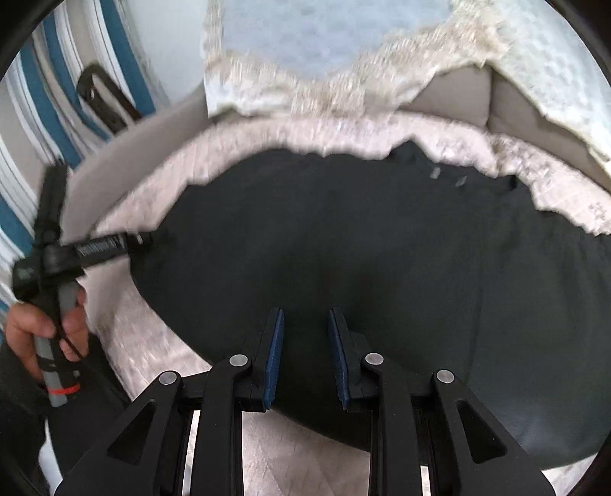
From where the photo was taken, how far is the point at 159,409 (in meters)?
0.05

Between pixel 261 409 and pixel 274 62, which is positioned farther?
pixel 274 62

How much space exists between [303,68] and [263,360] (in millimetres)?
501

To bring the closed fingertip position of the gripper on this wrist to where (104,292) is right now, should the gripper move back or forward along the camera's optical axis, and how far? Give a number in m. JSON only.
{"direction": "forward", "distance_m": 0.061}

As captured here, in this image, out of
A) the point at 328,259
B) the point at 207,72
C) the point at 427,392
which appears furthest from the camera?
the point at 207,72

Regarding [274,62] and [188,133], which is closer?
[274,62]

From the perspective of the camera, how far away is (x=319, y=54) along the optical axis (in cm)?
33.1

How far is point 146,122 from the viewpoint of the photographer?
0.40 m

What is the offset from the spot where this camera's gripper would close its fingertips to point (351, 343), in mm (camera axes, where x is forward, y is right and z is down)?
(-43, 18, -2)

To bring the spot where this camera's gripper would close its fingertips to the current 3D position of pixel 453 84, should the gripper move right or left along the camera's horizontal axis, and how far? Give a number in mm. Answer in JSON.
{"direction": "right", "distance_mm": 273}

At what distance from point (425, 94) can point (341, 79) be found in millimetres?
163

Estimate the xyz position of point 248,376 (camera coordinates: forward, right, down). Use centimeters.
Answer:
(7.2, -1.9, 4.2)

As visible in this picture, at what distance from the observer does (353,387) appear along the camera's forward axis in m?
0.07

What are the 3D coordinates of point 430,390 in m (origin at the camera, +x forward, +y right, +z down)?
(0.061, 0.042, 0.046)

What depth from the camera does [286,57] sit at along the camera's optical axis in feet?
1.19

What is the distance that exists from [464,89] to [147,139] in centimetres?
68.5

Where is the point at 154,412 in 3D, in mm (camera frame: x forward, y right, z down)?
(50, -47, 50)

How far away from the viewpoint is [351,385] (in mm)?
68

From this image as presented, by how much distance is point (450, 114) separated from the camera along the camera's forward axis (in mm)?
318

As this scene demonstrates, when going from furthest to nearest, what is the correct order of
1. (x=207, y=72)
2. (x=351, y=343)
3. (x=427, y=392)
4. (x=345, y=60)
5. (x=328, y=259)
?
(x=207, y=72), (x=345, y=60), (x=328, y=259), (x=351, y=343), (x=427, y=392)

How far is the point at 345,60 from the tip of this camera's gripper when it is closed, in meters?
0.45

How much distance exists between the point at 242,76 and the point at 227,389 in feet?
1.98

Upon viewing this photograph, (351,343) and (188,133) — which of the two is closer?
(351,343)

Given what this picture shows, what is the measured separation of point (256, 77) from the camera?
408 mm

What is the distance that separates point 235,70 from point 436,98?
0.46 m

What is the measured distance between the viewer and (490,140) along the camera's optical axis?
251 millimetres

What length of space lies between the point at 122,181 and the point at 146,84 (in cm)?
93.7
